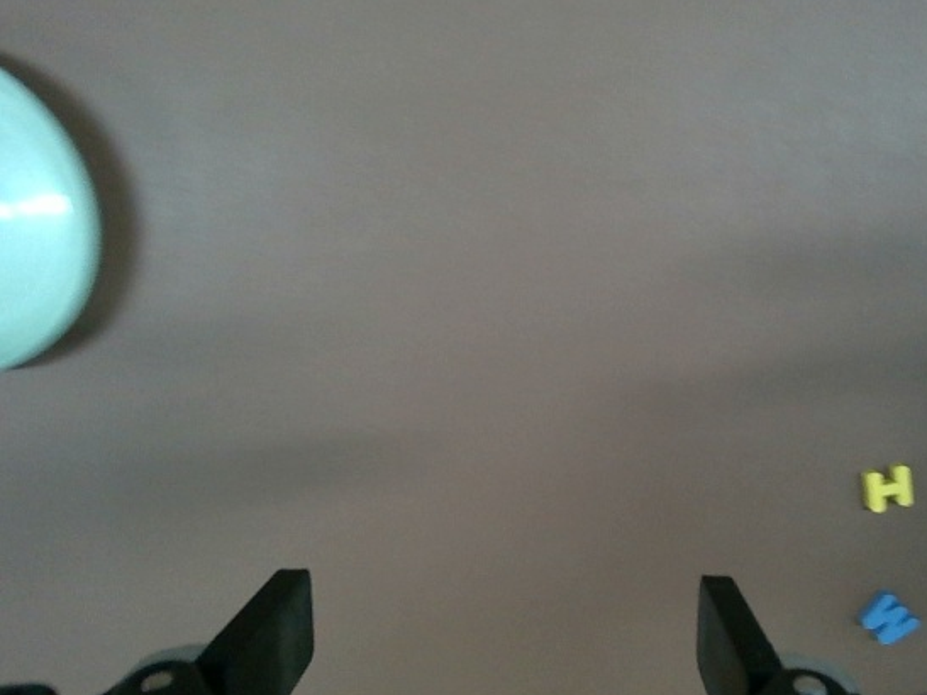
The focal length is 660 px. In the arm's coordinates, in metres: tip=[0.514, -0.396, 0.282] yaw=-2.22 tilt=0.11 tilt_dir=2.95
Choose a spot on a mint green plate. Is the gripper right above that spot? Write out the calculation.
Mint green plate: at (51, 231)
Going straight down, the gripper lands at: (511, 372)
Error right in the picture ≈ -0.280 m
Error up in the picture ≈ 0.100 m
Picture right, in the arm's axes = (cos(yaw), sin(yaw)) = (cos(-2.22), sin(-2.22)) = (-0.605, -0.797)
Picture up, in the arm's axes = (-sin(yaw), cos(yaw)) = (0.797, -0.605)
Move = error right × picture right + error up × picture up = -0.280 × (-0.605, -0.797) + 0.100 × (0.797, -0.605) = (0.249, 0.163) m
New position = tip + move = (0.514, -0.396) + (0.249, 0.163) = (0.763, -0.233) m
Length of the move = √(0.249² + 0.163²) = 0.298 m
Lined up (within 0.02 m)? 0.298 ≥ 0.02, so no
